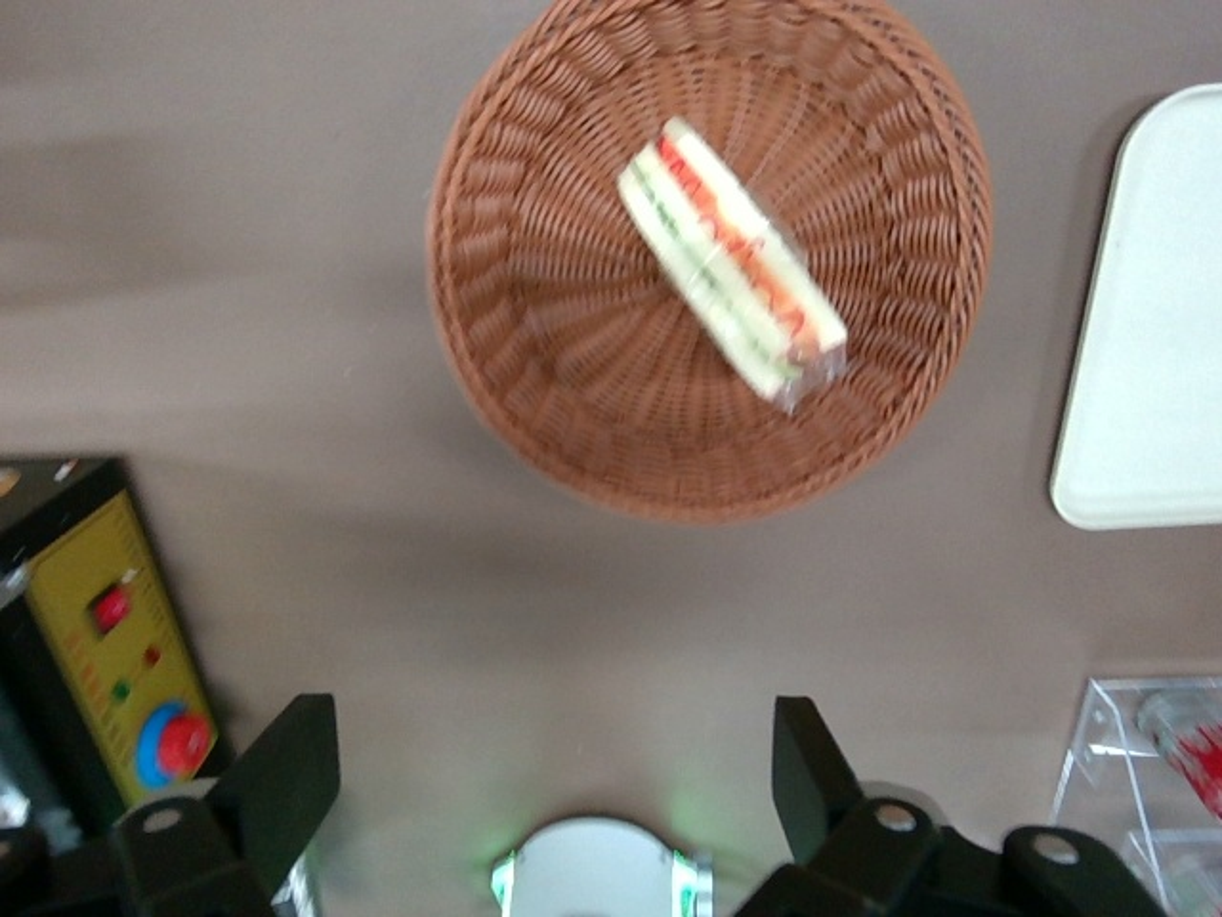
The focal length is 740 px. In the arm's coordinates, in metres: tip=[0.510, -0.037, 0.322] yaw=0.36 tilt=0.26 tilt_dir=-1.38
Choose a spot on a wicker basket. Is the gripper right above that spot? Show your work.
Wicker basket: at (825, 100)
Going straight down, the gripper lands at: (615, 341)
Gap right in the picture: about 0.113 m
Gap up in the picture: about 0.130 m
Picture right, in the arm's axes = (cos(yaw), sin(yaw)) = (cos(0.36), sin(0.36)) = (0.936, 0.352)
Picture up, in the arm's axes = (-sin(yaw), cos(yaw)) = (-0.352, 0.936)
Move = gap right * picture right + gap up * picture up = 0.113 * (0.936, 0.352) + 0.130 * (-0.352, 0.936) = (0.060, 0.161) m
Target = tip + move = (0.510, -0.037) + (0.060, 0.161) = (0.570, 0.124) m
Distance to move = sqrt(0.060^2 + 0.161^2) = 0.172 m
Lined up (within 0.02 m)? 0.172 >= 0.02, so no
